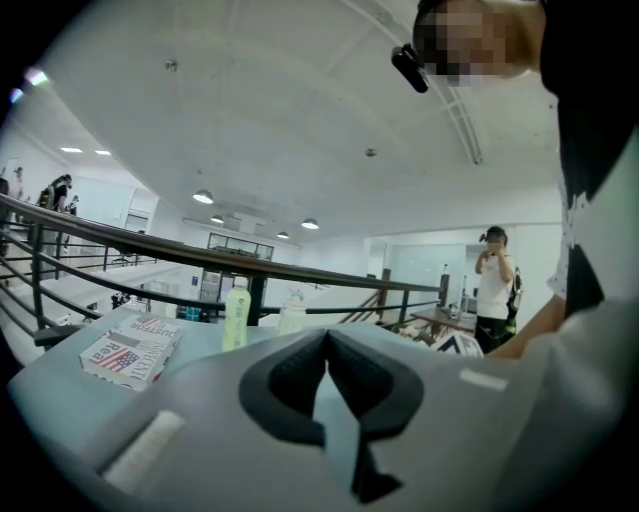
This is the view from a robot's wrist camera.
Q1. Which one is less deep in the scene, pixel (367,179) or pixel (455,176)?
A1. pixel (455,176)

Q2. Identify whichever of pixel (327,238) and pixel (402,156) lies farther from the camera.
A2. pixel (327,238)

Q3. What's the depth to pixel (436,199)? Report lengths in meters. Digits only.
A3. 2.71

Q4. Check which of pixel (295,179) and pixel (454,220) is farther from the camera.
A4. pixel (295,179)

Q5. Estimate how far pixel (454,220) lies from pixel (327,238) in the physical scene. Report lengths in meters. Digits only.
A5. 4.04

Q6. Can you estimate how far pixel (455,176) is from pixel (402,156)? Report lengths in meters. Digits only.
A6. 1.23

